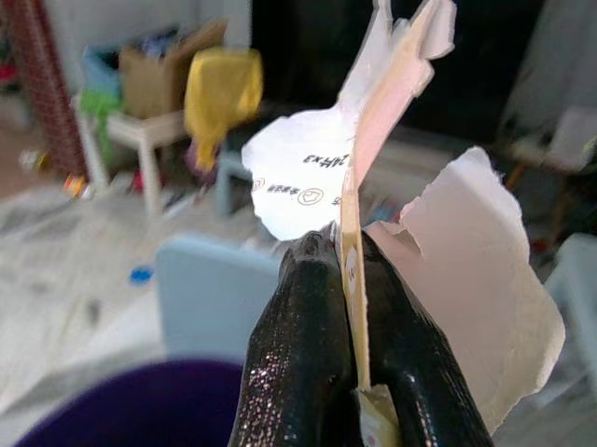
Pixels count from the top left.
For this image, determine the depth of the spot at column 355, row 325. Spell it out.
=> six centimetres
Depth of the spot at column 301, row 190 from the viewer? Spell it out.
=> thirteen centimetres
between the spot at column 362, row 320 and the spot at column 4, row 372 which is further from camera
=> the spot at column 4, row 372
Quick check: how far is the spot at column 72, row 382 from the spot at column 362, row 320? Spell it out.
=> one hundred nine centimetres
Determine whether the spot at column 396, row 235 is located at a distance greater than 9 centimetres from the camera. Answer yes or no.
=> yes
between the spot at column 72, row 382 and the spot at column 398, row 278 which is further from camera
=> the spot at column 72, row 382
How far does the spot at column 4, row 372 sit from the spot at column 398, row 278? Spell it out.
=> one hundred nineteen centimetres
The spot at column 355, row 325 from the spot at column 301, row 190, distance? Spell it out.
=> seven centimetres
